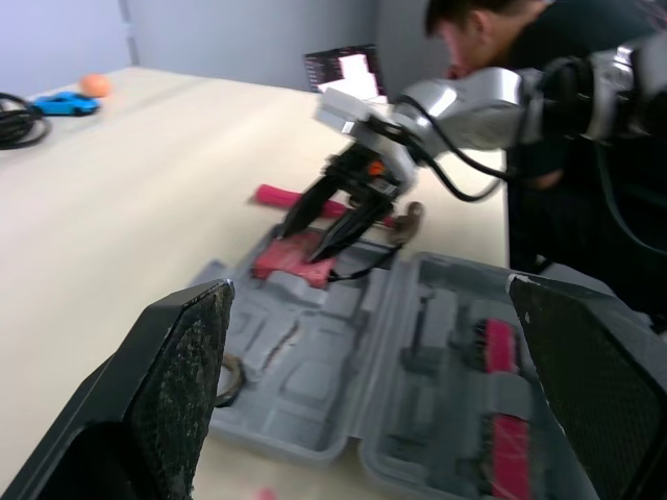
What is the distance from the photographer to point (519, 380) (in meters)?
0.248

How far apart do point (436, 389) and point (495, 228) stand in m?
0.218

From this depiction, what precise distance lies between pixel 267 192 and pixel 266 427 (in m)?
0.273

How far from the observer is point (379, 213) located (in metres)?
0.331

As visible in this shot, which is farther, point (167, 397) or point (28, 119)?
point (28, 119)

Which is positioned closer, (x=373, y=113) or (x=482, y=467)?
(x=482, y=467)

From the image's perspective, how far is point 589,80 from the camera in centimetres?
30.4

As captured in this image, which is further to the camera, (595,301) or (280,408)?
(280,408)

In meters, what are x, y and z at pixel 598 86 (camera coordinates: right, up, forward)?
(0.194, 0.120, 0.300)

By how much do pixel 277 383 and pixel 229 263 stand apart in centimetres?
13.9

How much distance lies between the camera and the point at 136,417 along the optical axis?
0.183 ft

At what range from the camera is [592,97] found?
0.303 m

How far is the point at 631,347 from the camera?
63mm

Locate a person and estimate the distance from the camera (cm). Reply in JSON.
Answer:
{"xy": [501, 31], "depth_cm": 82.1}

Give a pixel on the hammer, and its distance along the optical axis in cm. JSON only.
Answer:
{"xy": [279, 196], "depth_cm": 44.2}

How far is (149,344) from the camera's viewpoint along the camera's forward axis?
0.212 feet

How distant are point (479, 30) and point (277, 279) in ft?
2.514

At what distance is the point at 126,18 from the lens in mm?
947

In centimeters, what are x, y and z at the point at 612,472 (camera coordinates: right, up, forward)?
(4.5, -3.6, 6.6)
